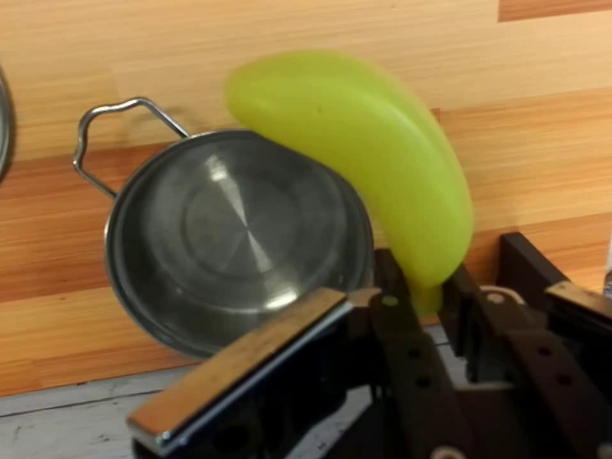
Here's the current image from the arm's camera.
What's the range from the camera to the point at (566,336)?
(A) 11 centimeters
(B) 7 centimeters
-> A
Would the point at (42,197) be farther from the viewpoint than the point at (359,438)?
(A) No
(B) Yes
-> B
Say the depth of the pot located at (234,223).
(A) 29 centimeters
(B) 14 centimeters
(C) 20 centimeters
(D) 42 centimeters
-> C
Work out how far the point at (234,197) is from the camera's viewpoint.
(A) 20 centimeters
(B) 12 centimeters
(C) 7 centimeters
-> A
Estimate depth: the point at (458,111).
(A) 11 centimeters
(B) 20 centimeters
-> B
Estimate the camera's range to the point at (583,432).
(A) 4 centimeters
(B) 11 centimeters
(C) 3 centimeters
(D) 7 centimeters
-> D
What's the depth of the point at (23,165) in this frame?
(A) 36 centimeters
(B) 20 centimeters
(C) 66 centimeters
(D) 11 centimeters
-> B
